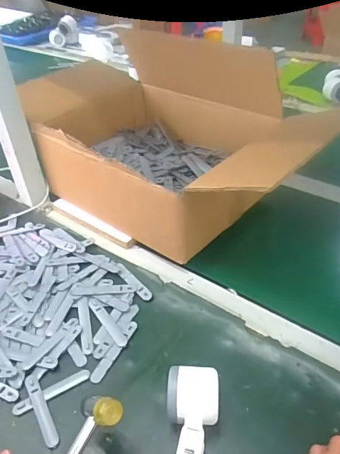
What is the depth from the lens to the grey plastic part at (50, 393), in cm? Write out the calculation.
Edge pixels: (12, 412), (90, 372)
Actual size across the line of sight: about 10.6 cm
Apparent size = sqrt((90 - 12)^2 + (412 - 372)^2) = 88 px
Focal length: about 410 px
Distance from the camera = focal length * actual size / apparent size = 410 * 10.6 / 88 = 49.4 cm
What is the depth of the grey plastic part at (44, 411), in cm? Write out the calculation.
Edge pixels: (29, 375), (54, 447)
Actual size across the line of sight: about 9.0 cm
Apparent size = sqrt((54 - 29)^2 + (447 - 375)^2) = 76 px
Distance from the camera = focal length * actual size / apparent size = 410 * 9.0 / 76 = 48.6 cm
